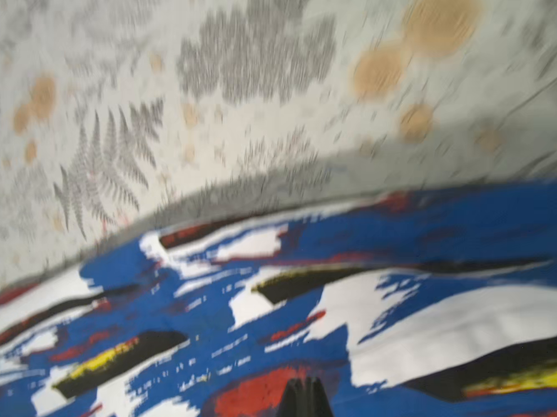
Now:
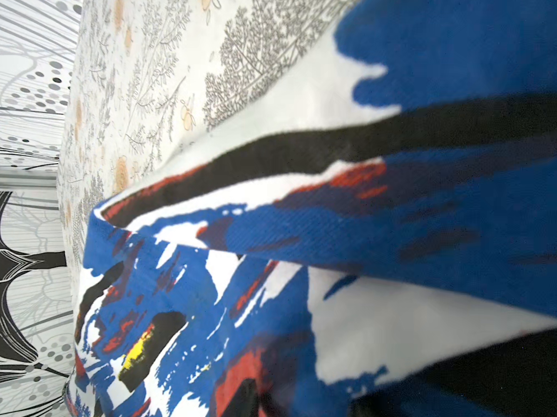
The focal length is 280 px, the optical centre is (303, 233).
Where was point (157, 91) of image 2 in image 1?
[124, 33]
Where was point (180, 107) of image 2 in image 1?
[151, 54]
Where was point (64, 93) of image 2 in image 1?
out of view
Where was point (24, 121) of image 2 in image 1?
out of view
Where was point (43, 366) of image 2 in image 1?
out of view
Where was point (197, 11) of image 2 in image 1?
out of view
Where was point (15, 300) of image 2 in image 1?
out of view
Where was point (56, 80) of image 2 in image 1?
out of view
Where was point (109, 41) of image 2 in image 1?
out of view
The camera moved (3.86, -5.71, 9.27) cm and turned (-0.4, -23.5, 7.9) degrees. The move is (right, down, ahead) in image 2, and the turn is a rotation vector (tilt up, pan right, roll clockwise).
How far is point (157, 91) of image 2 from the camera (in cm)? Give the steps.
In image 1: (124, 33)
Lens distortion: small, but non-square pixels can throw off triangulation
Depth ≈ 20.8 cm
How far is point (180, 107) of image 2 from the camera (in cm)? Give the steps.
In image 1: (151, 54)
Lens distortion: small, but non-square pixels can throw off triangulation
Depth ≈ 18.4 cm
